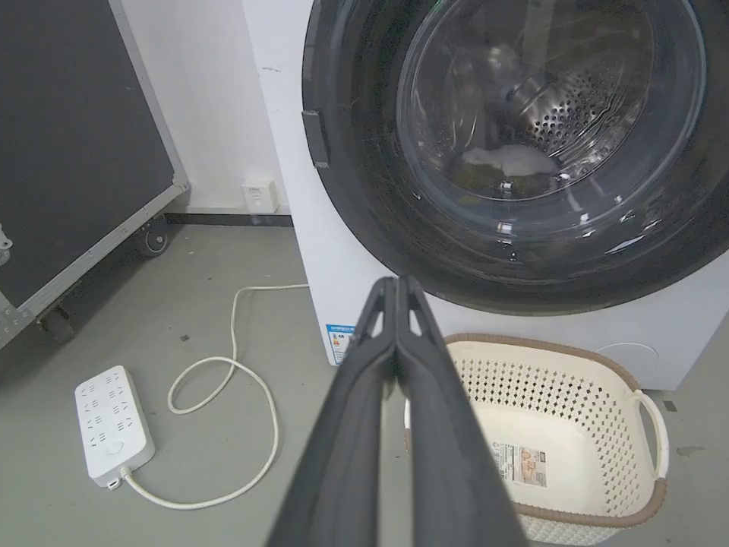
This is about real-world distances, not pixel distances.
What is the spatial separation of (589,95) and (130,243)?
49.52 inches

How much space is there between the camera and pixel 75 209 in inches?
34.42

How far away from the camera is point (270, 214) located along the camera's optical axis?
124.1 centimetres

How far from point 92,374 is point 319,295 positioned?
59.1 centimetres

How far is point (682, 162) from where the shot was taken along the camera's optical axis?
0.342m

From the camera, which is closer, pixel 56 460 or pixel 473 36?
pixel 473 36

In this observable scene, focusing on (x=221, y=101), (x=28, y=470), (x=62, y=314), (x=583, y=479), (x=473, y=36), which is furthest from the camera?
(x=221, y=101)

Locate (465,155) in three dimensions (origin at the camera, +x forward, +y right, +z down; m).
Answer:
(0.449, 0.124, -0.147)

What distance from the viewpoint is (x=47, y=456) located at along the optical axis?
0.700 metres

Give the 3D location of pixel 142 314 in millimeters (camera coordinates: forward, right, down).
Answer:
(997, -562, 103)

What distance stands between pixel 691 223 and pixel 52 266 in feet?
3.647

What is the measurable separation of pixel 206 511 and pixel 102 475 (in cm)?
18.9

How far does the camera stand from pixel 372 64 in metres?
0.374

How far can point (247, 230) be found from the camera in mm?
1276

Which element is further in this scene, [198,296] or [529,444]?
[198,296]

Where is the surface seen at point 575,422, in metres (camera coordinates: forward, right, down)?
(0.578, 0.343, 0.243)

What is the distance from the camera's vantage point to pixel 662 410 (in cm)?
58.9

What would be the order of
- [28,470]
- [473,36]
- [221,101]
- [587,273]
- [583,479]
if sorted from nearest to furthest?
1. [473,36]
2. [587,273]
3. [583,479]
4. [28,470]
5. [221,101]

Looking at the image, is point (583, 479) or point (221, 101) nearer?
point (583, 479)

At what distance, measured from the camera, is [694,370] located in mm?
635

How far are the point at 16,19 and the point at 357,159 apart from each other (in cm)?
78.5

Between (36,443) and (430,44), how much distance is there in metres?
0.943

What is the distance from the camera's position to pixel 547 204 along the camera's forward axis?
45.0cm
